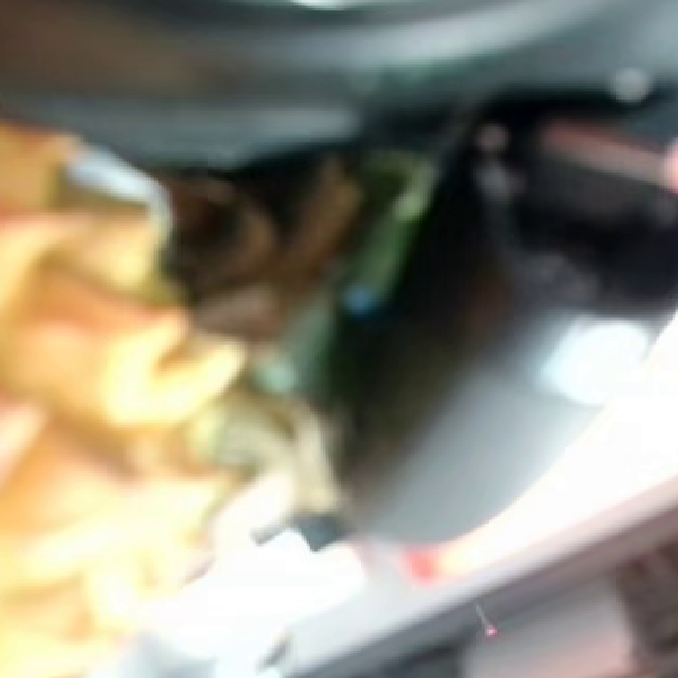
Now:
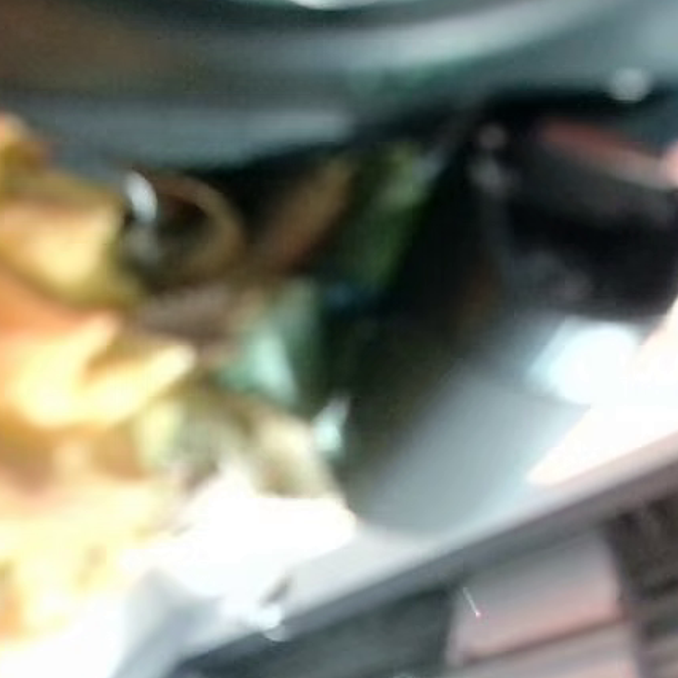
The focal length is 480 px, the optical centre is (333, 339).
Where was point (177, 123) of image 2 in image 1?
moved
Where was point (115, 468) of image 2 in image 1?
moved
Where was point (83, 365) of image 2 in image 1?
moved
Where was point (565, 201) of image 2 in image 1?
on the gripper
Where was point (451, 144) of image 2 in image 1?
on the gripper
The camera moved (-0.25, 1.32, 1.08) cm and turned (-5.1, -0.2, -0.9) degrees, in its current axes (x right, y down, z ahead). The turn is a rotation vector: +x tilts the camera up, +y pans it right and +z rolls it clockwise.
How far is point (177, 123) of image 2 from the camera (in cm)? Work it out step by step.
In image 1: it moved, so can't triangulate
Depth ≈ 6.5 cm
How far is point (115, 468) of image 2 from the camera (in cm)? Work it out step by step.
In image 1: it moved, so can't triangulate
Depth ≈ 6.9 cm
